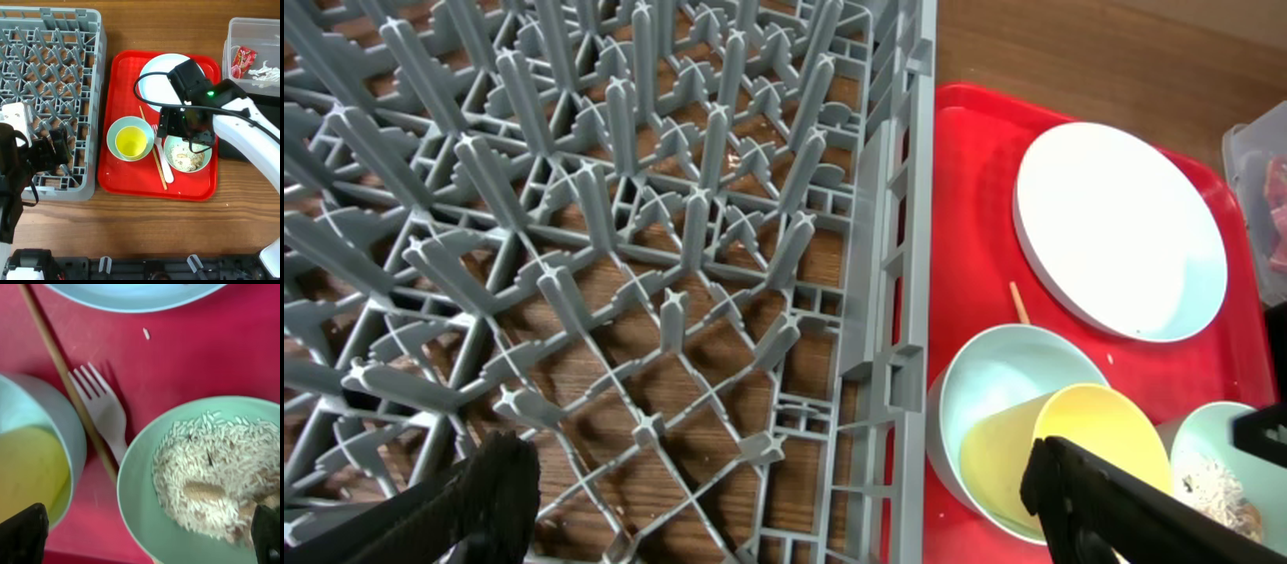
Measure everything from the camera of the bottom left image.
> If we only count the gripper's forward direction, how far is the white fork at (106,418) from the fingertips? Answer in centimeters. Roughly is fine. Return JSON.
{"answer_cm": 9}
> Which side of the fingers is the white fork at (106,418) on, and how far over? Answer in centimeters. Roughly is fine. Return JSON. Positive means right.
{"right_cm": -3}
